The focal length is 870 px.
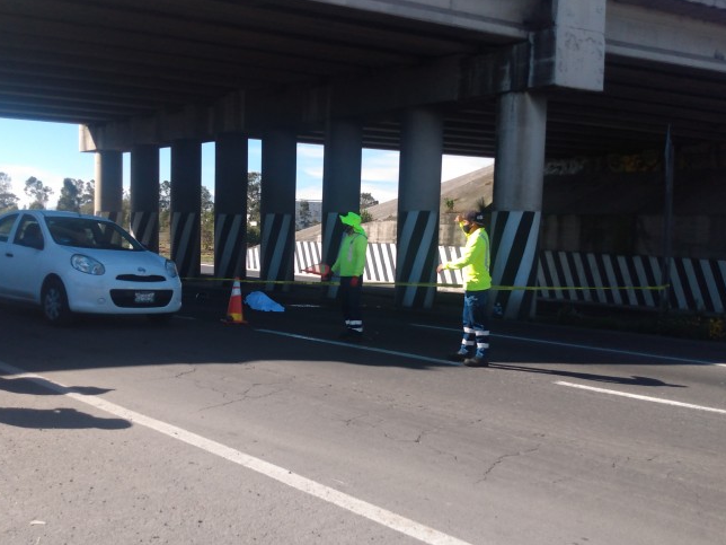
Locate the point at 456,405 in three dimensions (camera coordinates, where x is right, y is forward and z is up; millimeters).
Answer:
(857, 8007, -1228)

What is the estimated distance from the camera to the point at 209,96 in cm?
2672

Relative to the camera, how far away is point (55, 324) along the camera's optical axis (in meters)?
12.3

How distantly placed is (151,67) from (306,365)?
14.4 meters

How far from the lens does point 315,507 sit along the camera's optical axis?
5.13 m

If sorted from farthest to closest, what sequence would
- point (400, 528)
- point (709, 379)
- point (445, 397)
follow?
point (709, 379) → point (445, 397) → point (400, 528)

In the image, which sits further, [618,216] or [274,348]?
[618,216]

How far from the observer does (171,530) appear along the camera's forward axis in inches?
184

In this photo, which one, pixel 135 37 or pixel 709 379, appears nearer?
pixel 709 379

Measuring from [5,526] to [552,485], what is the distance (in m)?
3.37

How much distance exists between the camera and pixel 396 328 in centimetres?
1437

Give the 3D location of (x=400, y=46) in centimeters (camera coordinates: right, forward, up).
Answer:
(80, 1867, 482)

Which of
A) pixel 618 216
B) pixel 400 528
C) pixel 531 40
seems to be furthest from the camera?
pixel 618 216

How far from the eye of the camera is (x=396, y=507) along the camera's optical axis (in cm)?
518

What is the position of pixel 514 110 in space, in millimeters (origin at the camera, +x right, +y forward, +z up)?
(3094, 17894, 3315)

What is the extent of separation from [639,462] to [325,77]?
1761 centimetres

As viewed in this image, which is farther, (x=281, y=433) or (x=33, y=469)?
(x=281, y=433)

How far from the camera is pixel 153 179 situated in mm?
33269

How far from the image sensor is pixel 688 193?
1168 inches

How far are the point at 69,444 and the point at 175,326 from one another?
7043 mm

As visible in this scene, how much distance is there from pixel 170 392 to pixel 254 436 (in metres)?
1.76

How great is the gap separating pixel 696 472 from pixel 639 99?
62.4 feet

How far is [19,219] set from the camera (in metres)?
13.5
